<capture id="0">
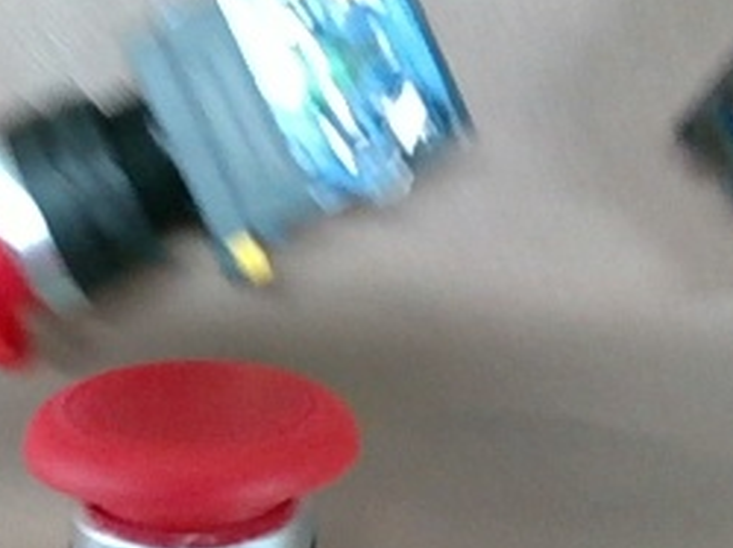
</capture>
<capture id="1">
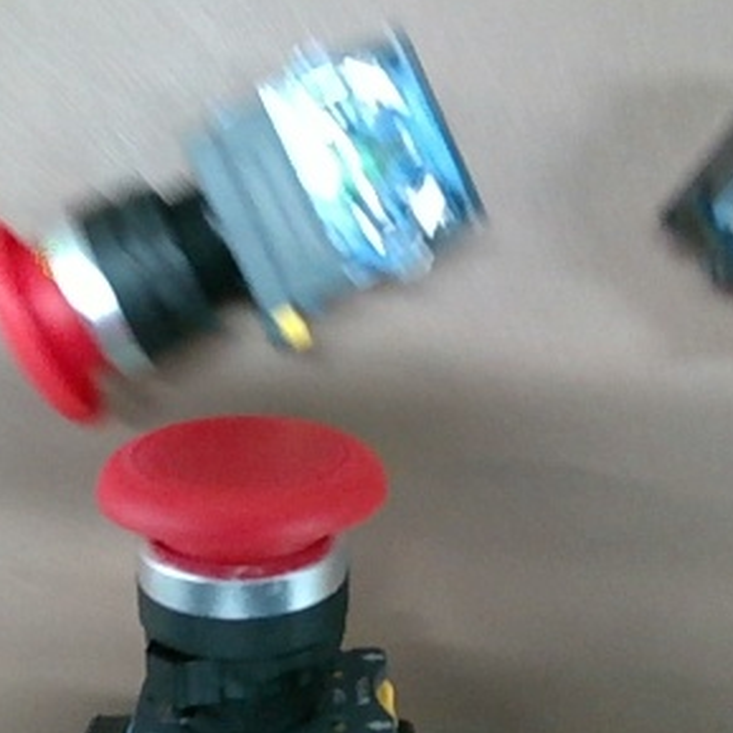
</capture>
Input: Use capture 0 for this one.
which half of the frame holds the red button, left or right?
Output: left
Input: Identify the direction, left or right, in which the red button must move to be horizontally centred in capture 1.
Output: right
